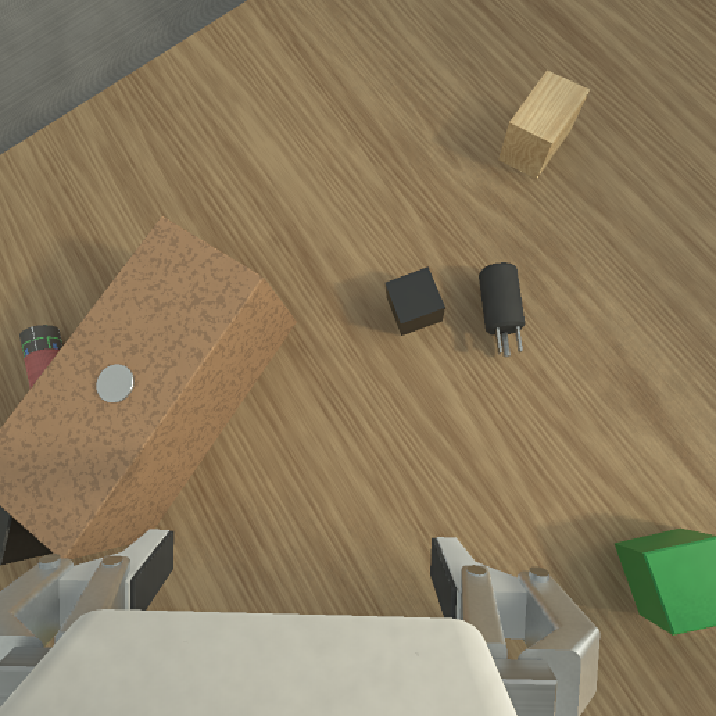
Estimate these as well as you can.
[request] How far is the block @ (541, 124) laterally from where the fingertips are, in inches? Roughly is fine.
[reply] 6 inches to the right or so.
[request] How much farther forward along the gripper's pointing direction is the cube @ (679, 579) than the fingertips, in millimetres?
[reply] 109 millimetres along the approach axis.
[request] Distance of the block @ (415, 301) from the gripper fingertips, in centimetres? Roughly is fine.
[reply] Roughly 21 centimetres.
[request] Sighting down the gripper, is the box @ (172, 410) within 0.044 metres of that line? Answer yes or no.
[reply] no
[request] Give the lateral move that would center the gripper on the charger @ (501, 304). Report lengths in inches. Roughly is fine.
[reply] It comes to 4 inches to the right.
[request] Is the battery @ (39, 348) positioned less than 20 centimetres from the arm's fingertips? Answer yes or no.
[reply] no
